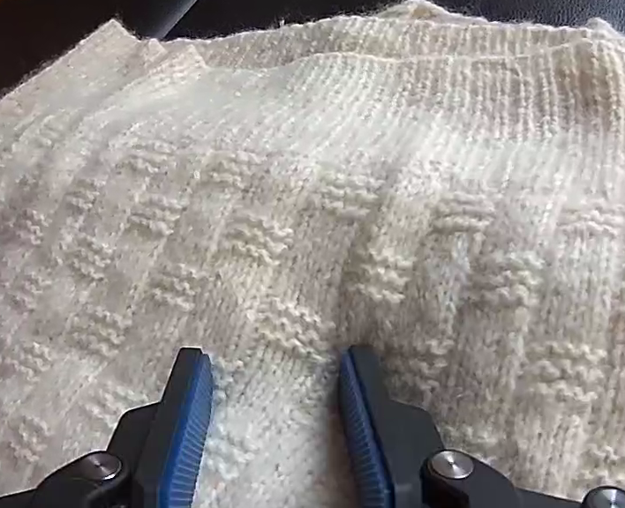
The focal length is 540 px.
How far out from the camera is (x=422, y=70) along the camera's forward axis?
0.167 meters

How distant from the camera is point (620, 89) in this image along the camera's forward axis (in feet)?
0.463

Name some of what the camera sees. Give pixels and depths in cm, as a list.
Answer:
- cream knit sweater [463, 236]: 12.0 cm

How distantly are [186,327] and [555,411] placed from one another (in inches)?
3.43

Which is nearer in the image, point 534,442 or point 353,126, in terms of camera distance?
point 534,442

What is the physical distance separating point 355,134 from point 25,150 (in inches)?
4.87

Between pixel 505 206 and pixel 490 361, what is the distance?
0.037m

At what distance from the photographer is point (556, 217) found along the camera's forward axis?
0.116m

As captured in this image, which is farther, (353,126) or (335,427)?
(353,126)

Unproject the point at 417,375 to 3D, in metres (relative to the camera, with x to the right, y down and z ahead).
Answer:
(0.022, 0.026, 0.112)

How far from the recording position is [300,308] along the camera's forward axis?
0.128 m

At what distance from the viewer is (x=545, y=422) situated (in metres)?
0.095

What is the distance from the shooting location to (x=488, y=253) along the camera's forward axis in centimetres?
11.5

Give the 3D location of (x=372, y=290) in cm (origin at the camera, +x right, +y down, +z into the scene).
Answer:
(1.4, 0.8, 12.4)

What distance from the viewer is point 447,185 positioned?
0.430 feet

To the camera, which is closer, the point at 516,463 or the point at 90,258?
the point at 516,463

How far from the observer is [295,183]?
145 mm

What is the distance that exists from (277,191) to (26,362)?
88 mm
